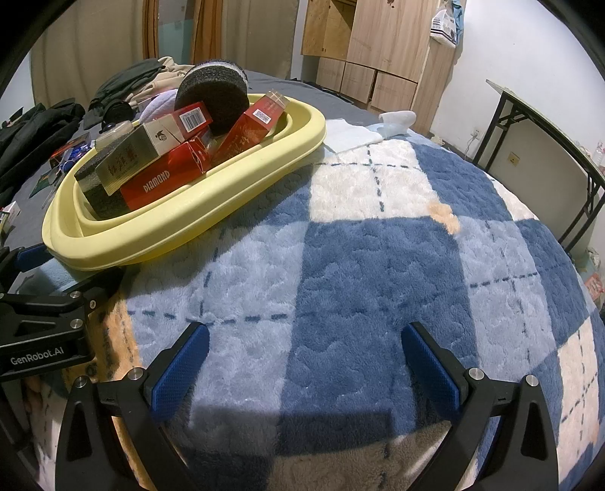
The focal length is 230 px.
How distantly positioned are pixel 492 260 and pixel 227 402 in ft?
0.626

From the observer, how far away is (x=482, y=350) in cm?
9.8

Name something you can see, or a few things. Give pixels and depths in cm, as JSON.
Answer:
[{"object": "blue plaid blanket", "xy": [378, 264], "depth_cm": 13.2}]

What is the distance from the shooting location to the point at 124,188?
0.378 feet

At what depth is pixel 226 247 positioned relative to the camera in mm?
139

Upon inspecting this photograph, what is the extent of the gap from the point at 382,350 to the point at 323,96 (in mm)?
394

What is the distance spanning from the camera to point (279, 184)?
0.569 ft

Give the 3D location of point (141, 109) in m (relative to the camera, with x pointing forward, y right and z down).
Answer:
(0.308, -0.331, -0.302)

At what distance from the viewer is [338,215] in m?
0.154

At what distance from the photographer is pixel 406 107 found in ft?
4.177

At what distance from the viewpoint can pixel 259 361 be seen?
101mm

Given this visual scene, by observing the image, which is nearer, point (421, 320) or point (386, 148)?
point (421, 320)

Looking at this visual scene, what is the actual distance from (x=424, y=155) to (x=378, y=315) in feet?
0.623

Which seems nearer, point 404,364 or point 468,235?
point 404,364

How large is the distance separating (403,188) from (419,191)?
0.014 m

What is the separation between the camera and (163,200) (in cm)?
12.4

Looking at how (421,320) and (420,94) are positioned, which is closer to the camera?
(421,320)

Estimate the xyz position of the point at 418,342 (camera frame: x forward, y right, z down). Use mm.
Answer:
(91, 51, 38)
